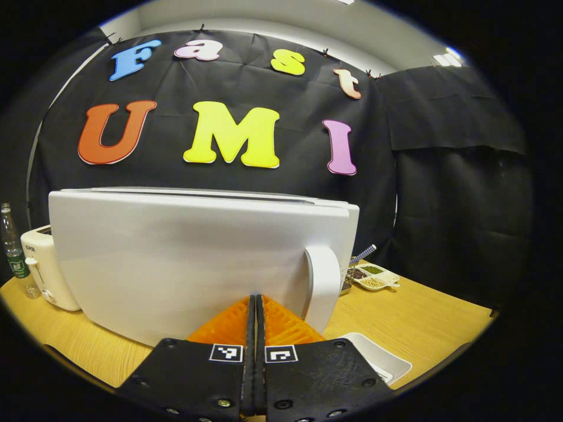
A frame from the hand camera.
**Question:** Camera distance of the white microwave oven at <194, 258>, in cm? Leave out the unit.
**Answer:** 12

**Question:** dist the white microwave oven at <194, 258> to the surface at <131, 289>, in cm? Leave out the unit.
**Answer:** 7

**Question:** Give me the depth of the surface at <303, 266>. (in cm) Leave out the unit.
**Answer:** 14

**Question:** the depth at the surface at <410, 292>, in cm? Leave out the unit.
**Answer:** 37

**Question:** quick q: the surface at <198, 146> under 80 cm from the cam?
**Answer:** Yes.

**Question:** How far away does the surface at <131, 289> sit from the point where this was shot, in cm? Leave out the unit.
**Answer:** 11

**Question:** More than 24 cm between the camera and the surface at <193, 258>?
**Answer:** No.

